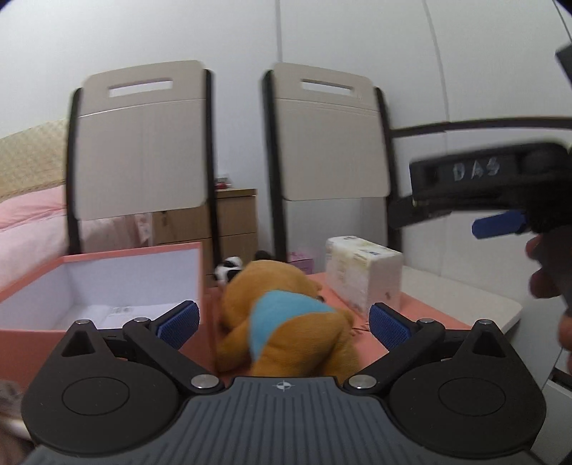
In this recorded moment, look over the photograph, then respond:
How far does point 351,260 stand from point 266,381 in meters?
0.30

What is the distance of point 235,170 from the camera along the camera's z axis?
1.35 meters

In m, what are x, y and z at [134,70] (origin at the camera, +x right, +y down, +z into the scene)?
(-0.322, -0.366, 0.425)

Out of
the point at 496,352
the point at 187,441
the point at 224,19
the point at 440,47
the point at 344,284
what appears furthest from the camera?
the point at 224,19

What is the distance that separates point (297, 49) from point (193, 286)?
1224 mm

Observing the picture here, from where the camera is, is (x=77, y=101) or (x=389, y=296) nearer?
(x=389, y=296)

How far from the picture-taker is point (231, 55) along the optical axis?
1195 mm

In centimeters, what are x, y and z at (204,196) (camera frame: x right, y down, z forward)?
(-15.3, -8.4, 49.9)

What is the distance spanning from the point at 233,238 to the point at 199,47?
3.569ft

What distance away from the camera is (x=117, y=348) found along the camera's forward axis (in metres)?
0.08

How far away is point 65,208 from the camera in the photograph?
40.4 centimetres

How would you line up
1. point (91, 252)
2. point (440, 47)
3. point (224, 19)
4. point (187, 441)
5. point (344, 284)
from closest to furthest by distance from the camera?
point (187, 441) < point (344, 284) < point (440, 47) < point (91, 252) < point (224, 19)

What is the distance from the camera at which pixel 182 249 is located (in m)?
0.46

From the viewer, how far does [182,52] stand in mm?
1102

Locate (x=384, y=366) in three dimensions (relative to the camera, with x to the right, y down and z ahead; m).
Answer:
(0.029, 0.036, 0.066)

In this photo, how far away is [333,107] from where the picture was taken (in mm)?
560

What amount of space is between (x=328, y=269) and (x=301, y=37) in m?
1.20

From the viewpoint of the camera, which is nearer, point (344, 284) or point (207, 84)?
point (344, 284)

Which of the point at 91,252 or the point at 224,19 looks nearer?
the point at 91,252

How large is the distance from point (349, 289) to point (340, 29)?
938 millimetres

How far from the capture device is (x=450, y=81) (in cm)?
42.1

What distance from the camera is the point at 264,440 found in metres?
0.04

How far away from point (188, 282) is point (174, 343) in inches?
15.39
